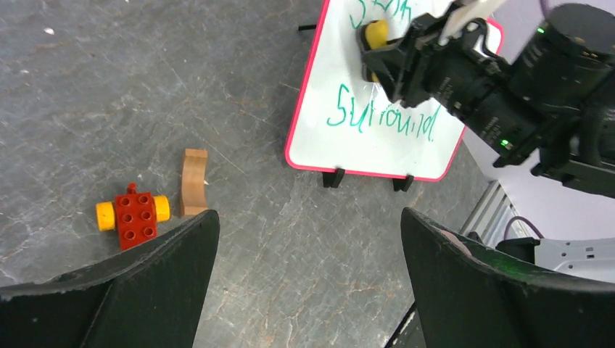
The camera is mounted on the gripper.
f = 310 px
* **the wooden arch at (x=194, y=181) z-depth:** 14.1 in.
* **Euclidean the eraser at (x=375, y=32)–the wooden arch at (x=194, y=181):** 10.8 in.
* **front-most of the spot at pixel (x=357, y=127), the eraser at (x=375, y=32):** The eraser at (x=375, y=32).
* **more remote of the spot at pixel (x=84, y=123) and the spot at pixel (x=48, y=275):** The spot at pixel (x=84, y=123).
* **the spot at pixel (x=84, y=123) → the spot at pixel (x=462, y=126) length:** 22.5 in.
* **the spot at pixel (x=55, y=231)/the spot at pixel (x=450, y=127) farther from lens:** The spot at pixel (x=450, y=127).
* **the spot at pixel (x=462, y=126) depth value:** 22.6 in.
